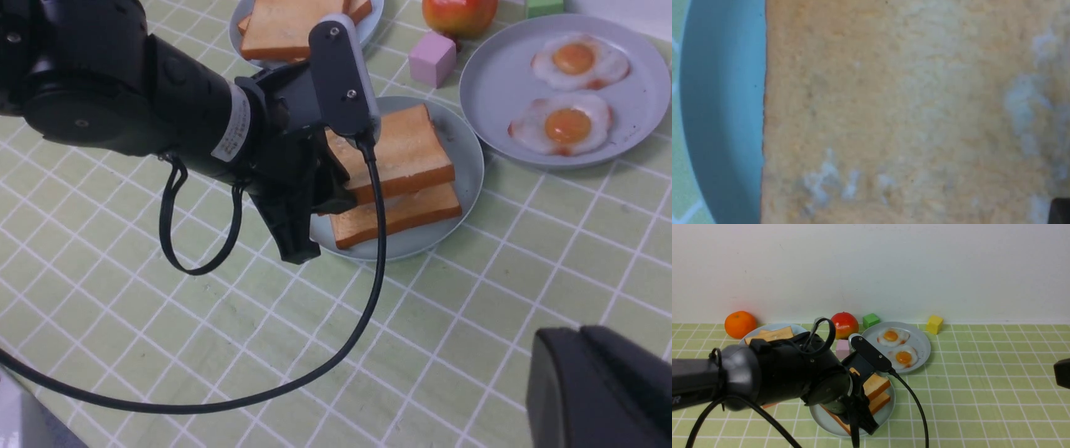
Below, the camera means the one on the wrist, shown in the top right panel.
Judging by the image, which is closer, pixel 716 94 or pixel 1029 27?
pixel 1029 27

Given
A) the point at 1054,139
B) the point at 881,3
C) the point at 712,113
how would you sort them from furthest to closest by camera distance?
1. the point at 712,113
2. the point at 881,3
3. the point at 1054,139

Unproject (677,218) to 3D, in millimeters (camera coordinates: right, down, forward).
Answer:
(-75, 42, 219)

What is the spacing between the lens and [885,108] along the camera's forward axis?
0.452 feet

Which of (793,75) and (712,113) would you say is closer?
(793,75)

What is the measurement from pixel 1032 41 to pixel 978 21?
0.014 metres

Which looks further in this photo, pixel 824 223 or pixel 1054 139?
pixel 824 223

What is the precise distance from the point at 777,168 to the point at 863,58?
0.127 ft

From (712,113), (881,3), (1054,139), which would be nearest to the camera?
(1054,139)

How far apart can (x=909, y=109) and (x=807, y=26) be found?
0.114 feet

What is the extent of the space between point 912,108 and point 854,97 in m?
0.016

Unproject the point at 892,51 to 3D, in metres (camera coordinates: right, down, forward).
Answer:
(0.005, -0.015, 0.137)

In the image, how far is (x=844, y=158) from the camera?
14.2 centimetres

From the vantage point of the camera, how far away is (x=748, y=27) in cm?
20.7

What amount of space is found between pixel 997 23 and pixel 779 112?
0.205 feet

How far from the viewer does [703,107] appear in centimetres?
20.1

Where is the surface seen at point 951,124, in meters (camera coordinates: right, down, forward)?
(0.020, 0.003, 0.131)

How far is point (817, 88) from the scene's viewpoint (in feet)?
0.467

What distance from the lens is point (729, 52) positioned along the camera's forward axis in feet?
0.677

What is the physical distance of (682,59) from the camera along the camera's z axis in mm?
194

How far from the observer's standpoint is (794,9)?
0.469 feet

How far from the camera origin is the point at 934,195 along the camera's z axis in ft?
0.438
